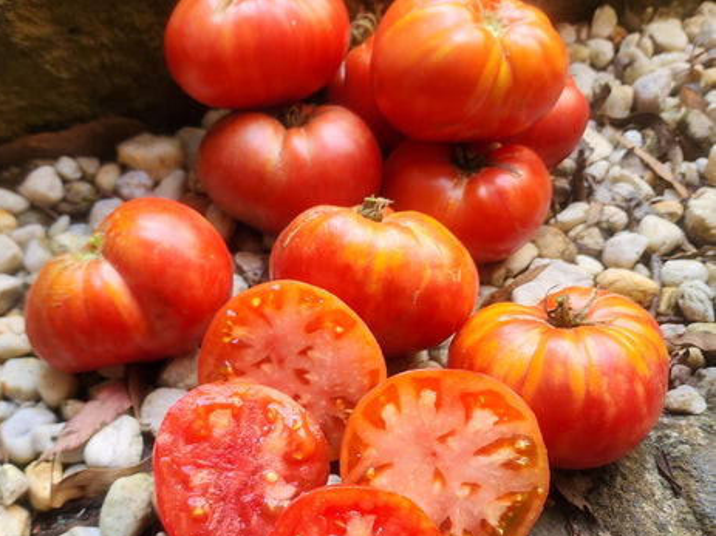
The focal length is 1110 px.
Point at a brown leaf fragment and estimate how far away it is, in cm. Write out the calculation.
Location: (92, 482)
Edge pixels: (50, 496), (150, 462)
Size in the image = √((150 - 50)² + (496 - 462)²) = 106 px
Real size ≈ 4.7 cm
Depth = focal length · real size / size in the image = 1110 · 4.7 / 106 = 49.2 cm
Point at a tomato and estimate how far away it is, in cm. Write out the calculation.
Location: (574, 368)
Edge pixels: (472, 317), (661, 413)
Size in the image = √((661 - 472)² + (413 - 317)²) = 212 px
Real size ≈ 8.8 cm
Depth = focal length · real size / size in the image = 1110 · 8.8 / 212 = 46.1 cm
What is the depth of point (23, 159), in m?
0.632
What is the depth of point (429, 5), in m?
0.528
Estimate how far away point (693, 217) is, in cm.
58.8
